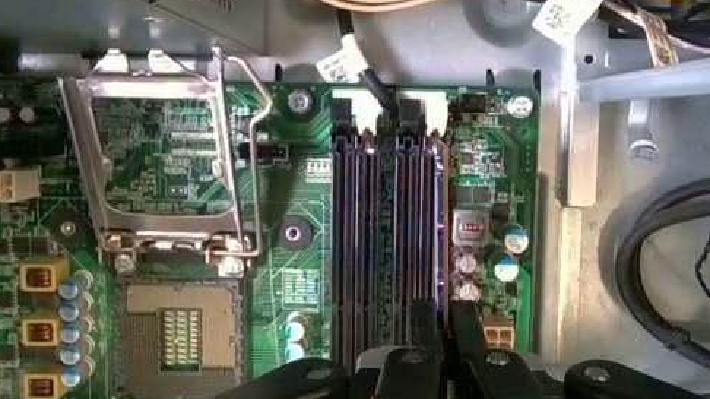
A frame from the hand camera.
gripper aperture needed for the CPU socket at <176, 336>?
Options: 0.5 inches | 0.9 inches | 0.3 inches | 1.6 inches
1.6 inches
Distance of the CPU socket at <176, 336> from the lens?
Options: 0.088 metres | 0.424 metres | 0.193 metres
0.193 metres
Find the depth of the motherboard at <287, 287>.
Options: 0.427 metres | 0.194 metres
0.194 metres
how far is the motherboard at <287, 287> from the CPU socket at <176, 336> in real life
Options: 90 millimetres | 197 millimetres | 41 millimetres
41 millimetres
